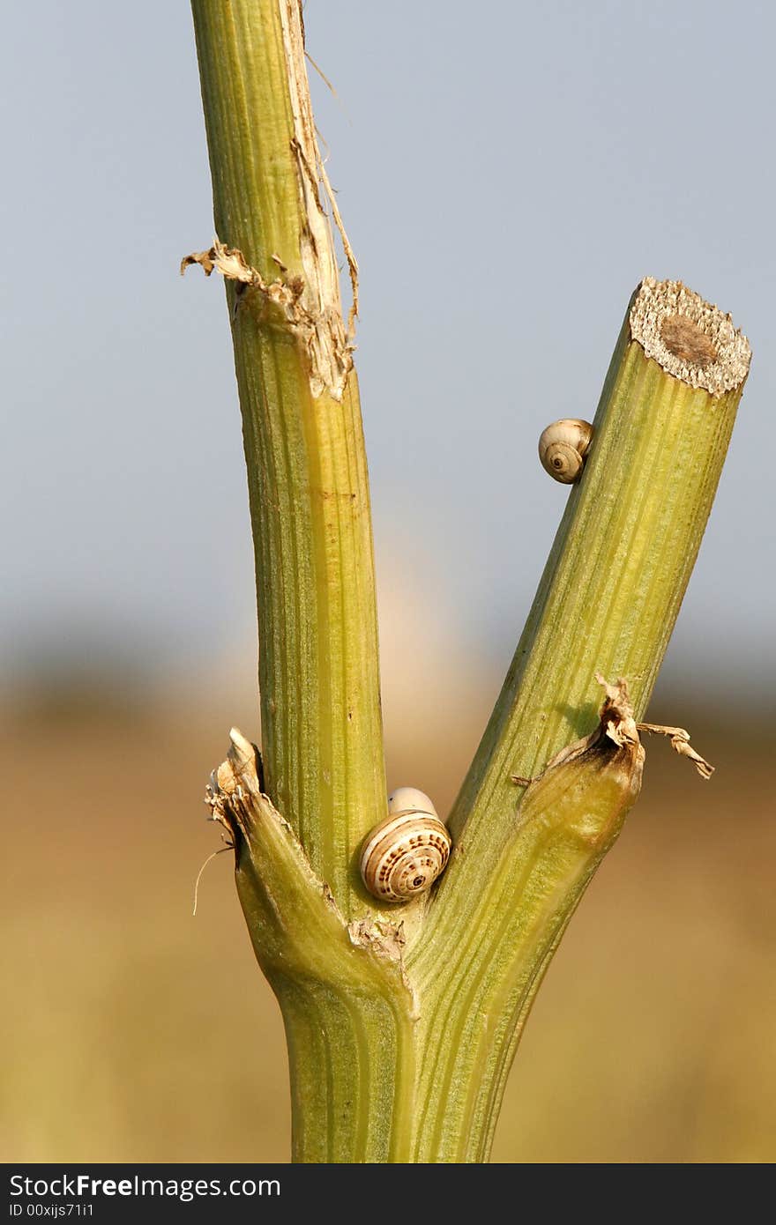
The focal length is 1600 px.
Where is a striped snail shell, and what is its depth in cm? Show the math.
Pixel: (405, 848)
Edge pixels: (388, 901), (423, 793)
Size in pixels = sqrt((423 - 388)^2 + (901 - 793)^2) = 114 px
Actual size ≈ 1.4 cm
Depth = focal length * actual size / size in pixels = 1600 * 1.4 / 114 = 19.6 cm
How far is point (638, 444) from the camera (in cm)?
20.0
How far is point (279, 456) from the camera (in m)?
0.194
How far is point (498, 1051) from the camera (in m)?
0.205
